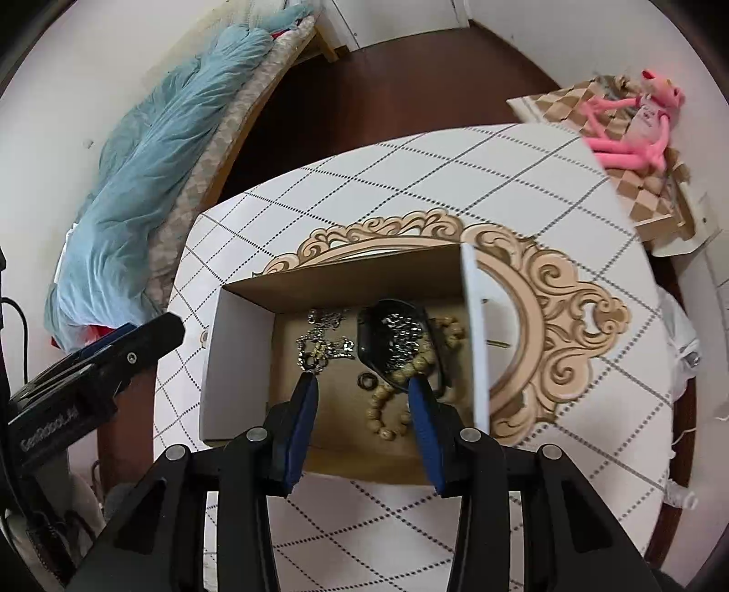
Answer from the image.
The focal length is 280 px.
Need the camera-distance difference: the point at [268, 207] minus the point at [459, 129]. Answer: Approx. 0.068 metres
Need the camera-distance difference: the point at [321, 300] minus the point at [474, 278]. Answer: Approx. 0.089 metres
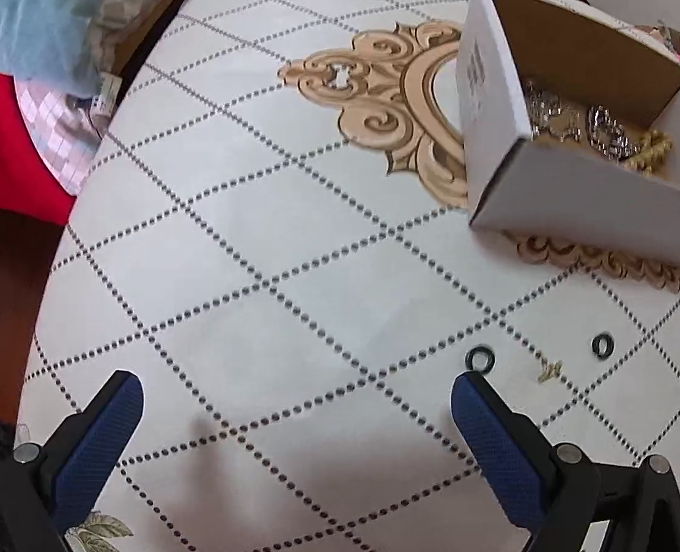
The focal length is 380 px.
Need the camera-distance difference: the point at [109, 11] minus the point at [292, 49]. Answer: Approx. 0.062 metres
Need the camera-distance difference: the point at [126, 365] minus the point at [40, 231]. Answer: Approx. -0.507 metres
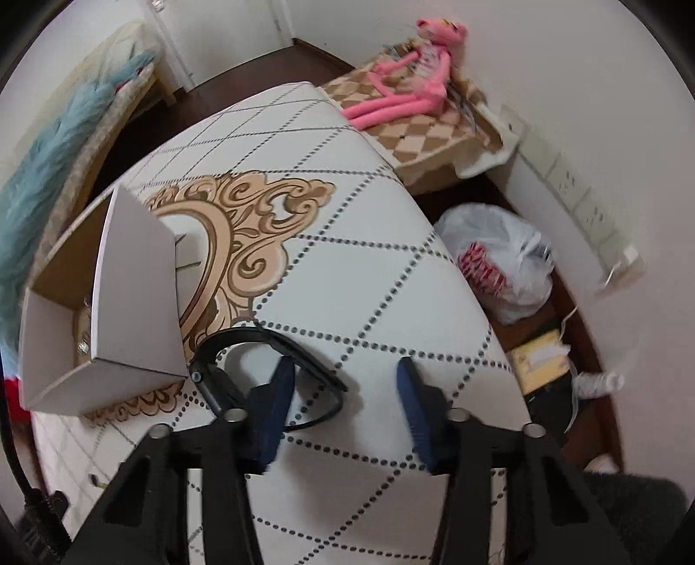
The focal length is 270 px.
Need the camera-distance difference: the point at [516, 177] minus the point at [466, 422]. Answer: Approx. 0.417 metres
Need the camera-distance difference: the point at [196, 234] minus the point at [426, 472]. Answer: Approx. 0.071 metres
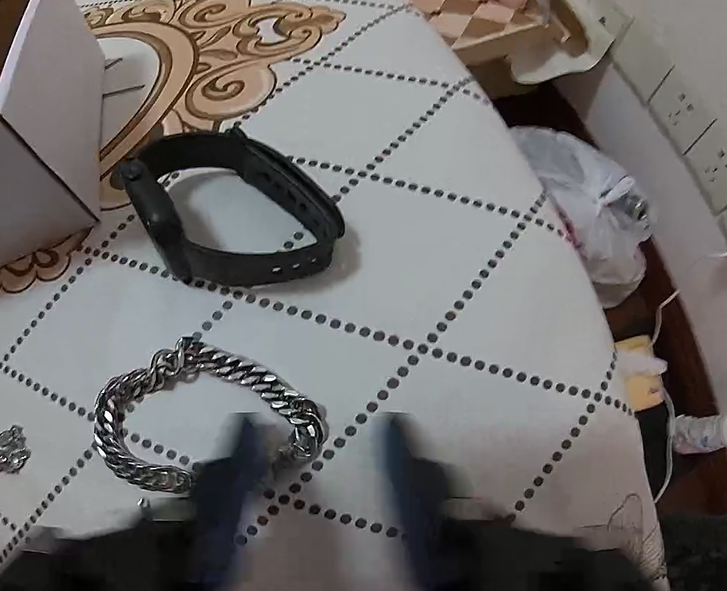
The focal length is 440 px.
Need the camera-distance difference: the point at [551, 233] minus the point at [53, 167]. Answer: Approx. 0.035 metres
